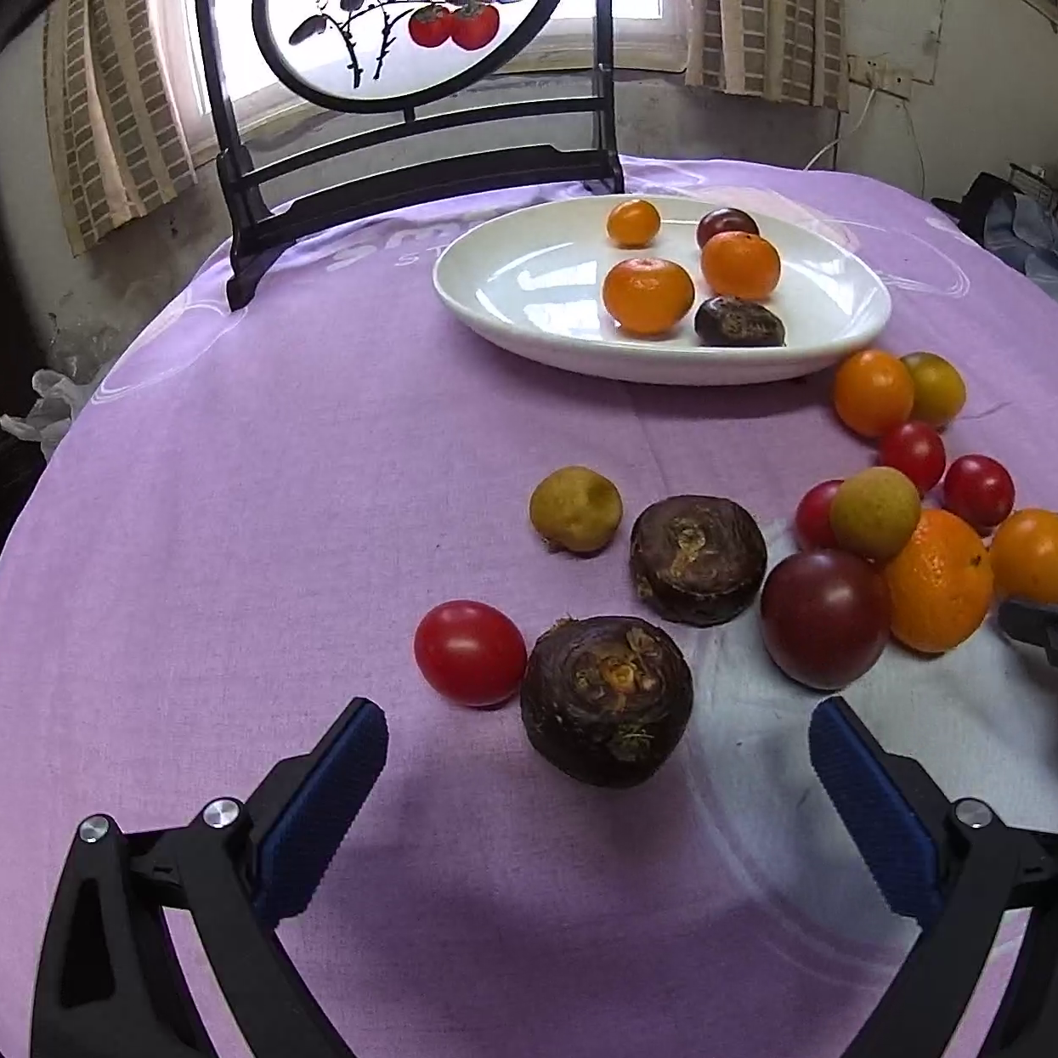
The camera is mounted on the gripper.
Imagine the robot picked up the dark fruit at <606, 699> and placed it at the white plate at <521, 278>. Would it have moved the object closer to the camera or farther from the camera?
Farther.
To land on the orange at <936, 577>, should the white plate at <521, 278> move up or down on screen?
Down.
Quick check: is the dark fruit at <606, 699> too wide for fingers that open to 8 cm? Answer yes or no.
No.
Going by the photo, to move the red tomato at <469, 650> to where the orange at <936, 577> is, would you go right or left?
Right.
If the orange at <936, 577> stays put, which way does the white plate at <521, 278> go to reach it, right or left?
Right.
If the orange at <936, 577> were picked up and set down at the dark fruit at <606, 699>, which way would it have moved across the image: left or right?
Left.
Considering only the vertical axis of the image, is the white plate at <521, 278> down or up from the red tomato at <469, 650>?
Up.
With respect to the white plate at <521, 278>, where is the red tomato at <469, 650> in depth from the camera: farther or closer?
Closer.
